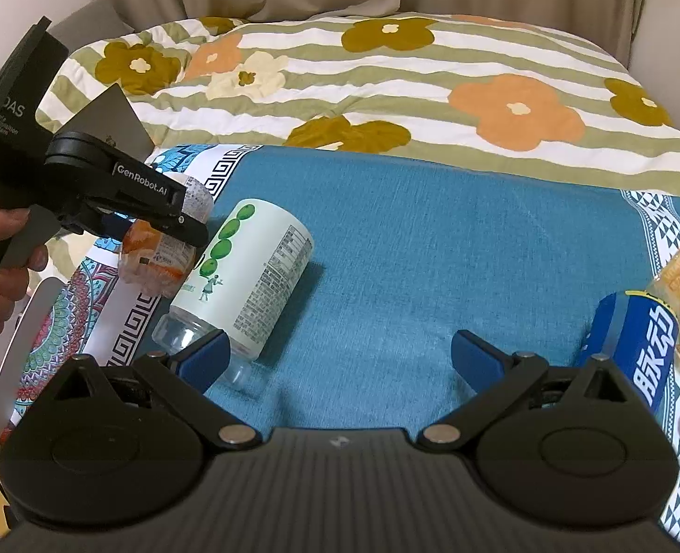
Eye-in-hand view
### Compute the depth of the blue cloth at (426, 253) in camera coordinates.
approximately 24.4 centimetres

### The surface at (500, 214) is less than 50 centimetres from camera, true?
yes

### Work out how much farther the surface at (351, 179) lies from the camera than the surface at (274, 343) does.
approximately 6.5 centimetres

